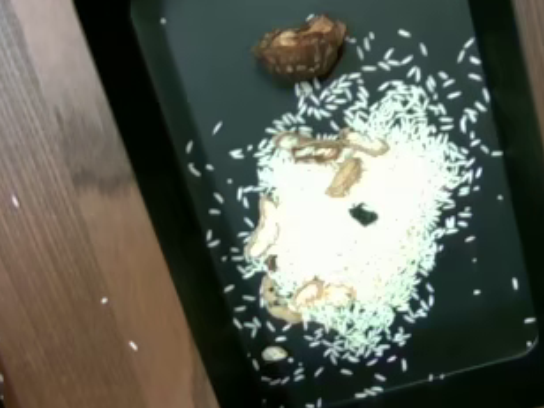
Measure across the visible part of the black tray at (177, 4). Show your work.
Physical span ≈ 19.6 cm
Opposite edges: (149, 211), (538, 130)
Apparent span = √((538 − 149)² + (211 − 130)²) = 397 px
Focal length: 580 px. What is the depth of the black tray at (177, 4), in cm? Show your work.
Distance from the camera = focal length × physical span ÷ apparent span = 580 × 19.6 ÷ 397 = 28.6 cm
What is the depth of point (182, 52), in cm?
29.0
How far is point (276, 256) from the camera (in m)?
0.31
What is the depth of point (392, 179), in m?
0.30
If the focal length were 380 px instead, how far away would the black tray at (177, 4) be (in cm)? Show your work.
Distance from the camera = focal length × physical span ÷ apparent span = 380 × 19.6 ÷ 397 = 18.8 cm
